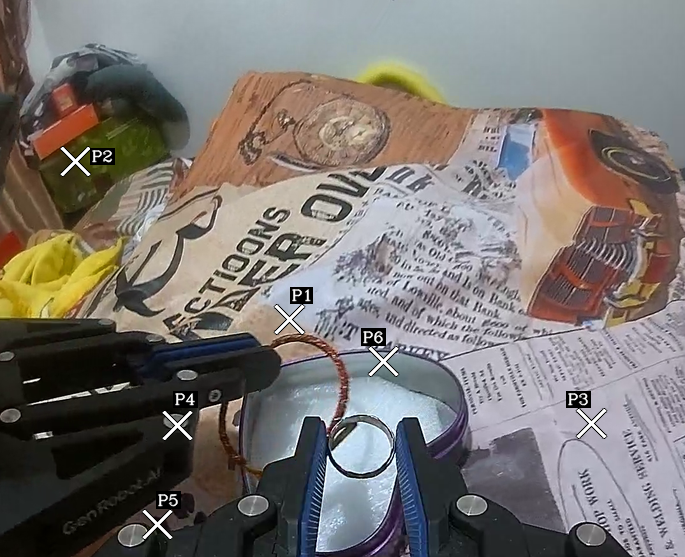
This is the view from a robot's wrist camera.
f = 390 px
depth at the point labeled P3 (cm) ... 15.0
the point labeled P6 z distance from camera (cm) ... 17.8
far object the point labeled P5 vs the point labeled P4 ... point labeled P5
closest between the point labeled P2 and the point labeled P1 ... point labeled P1
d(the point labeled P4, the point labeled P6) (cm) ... 10.4
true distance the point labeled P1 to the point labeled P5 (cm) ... 13.4
